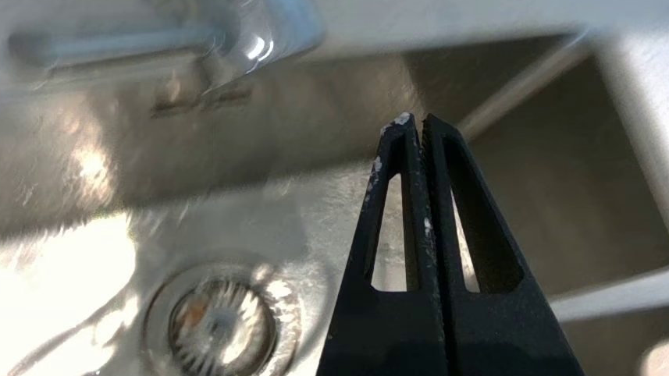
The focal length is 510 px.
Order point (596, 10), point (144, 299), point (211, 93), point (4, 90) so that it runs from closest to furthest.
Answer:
point (4, 90) → point (211, 93) → point (596, 10) → point (144, 299)

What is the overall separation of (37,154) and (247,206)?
0.19 meters

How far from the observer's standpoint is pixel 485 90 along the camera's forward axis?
1.240ft

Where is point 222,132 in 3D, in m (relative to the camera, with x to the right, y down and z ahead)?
(-0.066, -0.034, 0.307)

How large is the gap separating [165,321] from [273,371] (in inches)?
3.68

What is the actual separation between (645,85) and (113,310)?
0.41 m

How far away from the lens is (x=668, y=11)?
13.83 inches

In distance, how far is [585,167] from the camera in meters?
0.35

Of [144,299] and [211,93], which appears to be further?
[144,299]

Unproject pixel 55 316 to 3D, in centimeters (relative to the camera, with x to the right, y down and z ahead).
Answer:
(-19.7, 9.0, 38.4)

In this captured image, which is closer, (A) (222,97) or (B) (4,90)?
(B) (4,90)

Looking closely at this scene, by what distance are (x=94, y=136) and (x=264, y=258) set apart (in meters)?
0.21

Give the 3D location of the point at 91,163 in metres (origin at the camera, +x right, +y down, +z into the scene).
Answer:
(-0.135, -0.014, 0.296)

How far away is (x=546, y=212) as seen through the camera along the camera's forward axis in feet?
1.25

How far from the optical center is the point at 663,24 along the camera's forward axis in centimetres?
34.6

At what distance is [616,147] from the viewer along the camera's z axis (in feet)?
1.07

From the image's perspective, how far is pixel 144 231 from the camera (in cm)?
41.6

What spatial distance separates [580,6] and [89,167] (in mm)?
324

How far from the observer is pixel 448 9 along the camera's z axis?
0.28 m

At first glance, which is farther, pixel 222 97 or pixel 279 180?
pixel 279 180

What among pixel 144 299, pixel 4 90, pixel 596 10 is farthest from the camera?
pixel 144 299

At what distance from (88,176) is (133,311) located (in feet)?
0.44

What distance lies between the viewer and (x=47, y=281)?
1.269 ft
